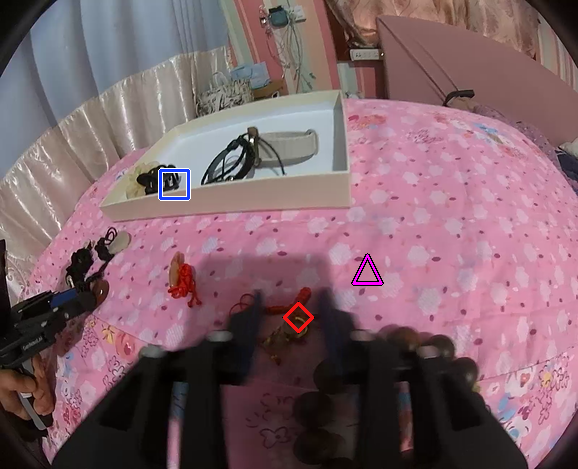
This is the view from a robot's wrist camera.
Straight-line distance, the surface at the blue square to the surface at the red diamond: 229 millimetres.
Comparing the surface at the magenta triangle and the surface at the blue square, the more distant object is the surface at the blue square.
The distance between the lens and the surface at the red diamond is 120 millimetres.
